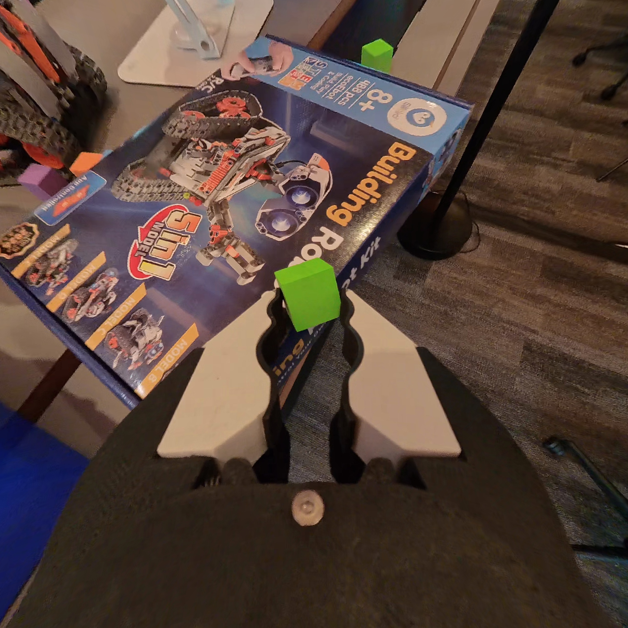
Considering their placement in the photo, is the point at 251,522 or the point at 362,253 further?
the point at 362,253

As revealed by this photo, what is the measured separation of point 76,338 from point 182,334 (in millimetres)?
68

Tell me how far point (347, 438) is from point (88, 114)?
1.463 ft

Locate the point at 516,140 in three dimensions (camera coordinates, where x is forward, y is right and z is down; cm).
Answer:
(175.8, 127.4, -108.5)

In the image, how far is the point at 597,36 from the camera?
211.1 cm

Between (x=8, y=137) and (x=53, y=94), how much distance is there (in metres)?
0.066

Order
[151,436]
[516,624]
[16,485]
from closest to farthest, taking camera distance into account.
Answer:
[516,624] → [151,436] → [16,485]

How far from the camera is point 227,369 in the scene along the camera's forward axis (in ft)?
0.274

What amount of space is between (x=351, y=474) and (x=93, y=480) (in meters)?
0.186

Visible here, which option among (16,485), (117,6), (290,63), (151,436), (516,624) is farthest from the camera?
(117,6)

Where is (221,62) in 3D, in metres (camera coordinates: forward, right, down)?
(0.364, -0.121, -0.328)

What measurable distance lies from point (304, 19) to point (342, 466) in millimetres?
569

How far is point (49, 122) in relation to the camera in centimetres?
27.6

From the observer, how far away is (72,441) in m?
0.198

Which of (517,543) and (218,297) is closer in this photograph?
(517,543)

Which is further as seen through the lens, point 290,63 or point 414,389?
point 290,63

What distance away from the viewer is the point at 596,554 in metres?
0.857

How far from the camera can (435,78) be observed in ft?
1.082

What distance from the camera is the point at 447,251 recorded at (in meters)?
1.398

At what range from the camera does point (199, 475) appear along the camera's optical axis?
57 millimetres

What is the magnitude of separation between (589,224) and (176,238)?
82.06 inches

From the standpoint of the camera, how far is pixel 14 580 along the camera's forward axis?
155 mm

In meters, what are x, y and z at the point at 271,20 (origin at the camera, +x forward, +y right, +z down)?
(0.402, -0.062, -0.421)
